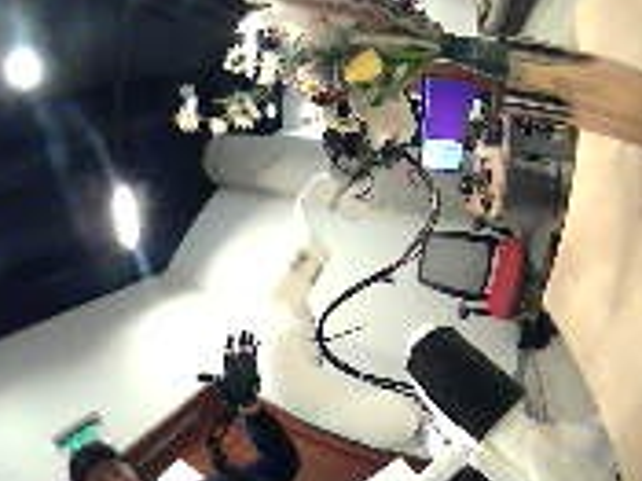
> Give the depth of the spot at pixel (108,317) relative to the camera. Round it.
roughly 228 cm
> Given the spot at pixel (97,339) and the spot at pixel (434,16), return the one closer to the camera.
the spot at pixel (97,339)
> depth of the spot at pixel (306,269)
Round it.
roughly 56 cm
